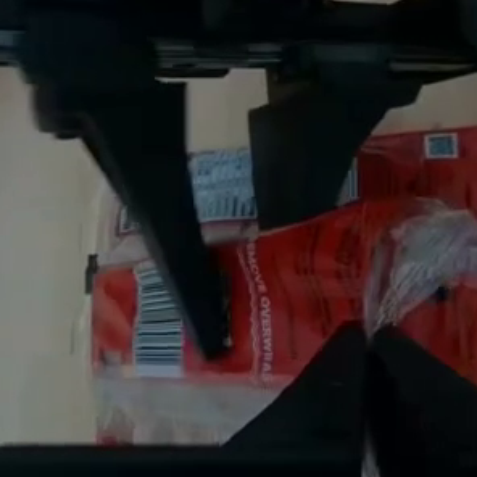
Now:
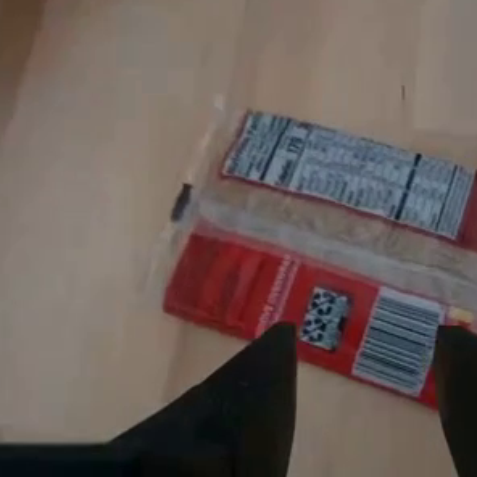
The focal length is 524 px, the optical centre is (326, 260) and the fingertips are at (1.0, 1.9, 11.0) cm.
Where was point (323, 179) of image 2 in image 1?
[213, 201]
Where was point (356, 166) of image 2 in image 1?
[241, 177]
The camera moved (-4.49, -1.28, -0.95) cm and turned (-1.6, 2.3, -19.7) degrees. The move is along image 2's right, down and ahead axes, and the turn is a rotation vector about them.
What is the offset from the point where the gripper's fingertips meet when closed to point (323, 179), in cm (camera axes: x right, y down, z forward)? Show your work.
In image 1: (213, 201)
Lens distortion: small
Without the rotation = (213, 201) rotated by (1.6, -2.3, 19.7) degrees = (220, 147)
Parallax in x = 220 - 323 = -103 px
Pixels from centre = 220 - 326 = -106 px
Depth = (focal length · move right - pixels from centre · move ahead) / parallax = (524 · (-4.49) - (-106) · (-0.95)) / (-103) = (-2352.76 - 100.7) / (-103) = -2453.46 / (-103) = 23.8 cm
Right of the camera = (x - centre x) · depth / focal length = (323 - 326) · 23.8 / 524 = -0.1 cm
Down from the camera = (y - centre y) · depth / focal length = (179 - 260) · 23.8 / 524 = -3.7 cm
Offset = (right, down, depth) - fingertips = (-0.1, -3.7, 23.8) - (1.0, 1.9, 11.0) = (-1.1, -5.6, 12.8) cm
Between the fingers? no
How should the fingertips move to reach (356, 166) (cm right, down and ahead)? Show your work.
In image 1: (241, 177)
Lens distortion: small
Without the rotation = (241, 177) rotated by (1.6, -2.3, 19.7) degrees = (255, 134)
Parallax in x = 255 - 356 = -101 px
Pixels from centre = 255 - 326 = -71 px
Depth = (focal length · move right - pixels from centre · move ahead) / parallax = (524 · (-4.49) - (-71) · (-0.95)) / (-101) = (-2352.76 - 67.45) / (-101) = -2420.21 / (-101) = 24.0 cm
Right of the camera = (x - centre x) · depth / focal length = (356 - 326) · 24.0 / 524 = 1.4 cm
Down from the camera = (y - centre y) · depth / focal length = (166 - 260) · 24.0 / 524 = -4.3 cm
Offset = (right, down, depth) - fingertips = (1.4, -4.3, 24.0) - (1.0, 1.9, 11.0) = (0.4, -6.2, 13.0) cm
Between the fingers? no
